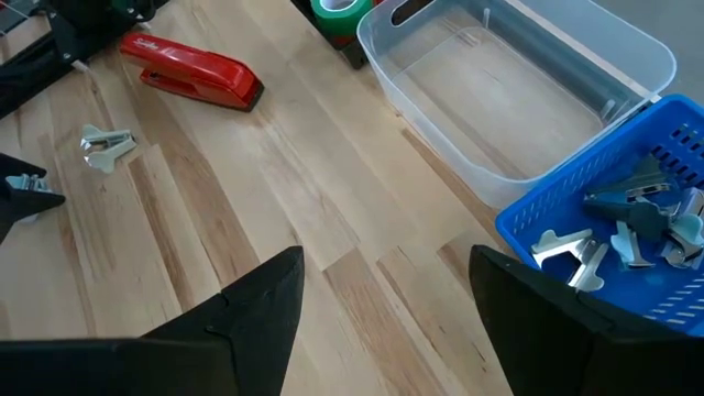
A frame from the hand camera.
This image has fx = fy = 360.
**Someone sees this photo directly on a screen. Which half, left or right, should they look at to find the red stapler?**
Left

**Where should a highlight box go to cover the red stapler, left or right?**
Left

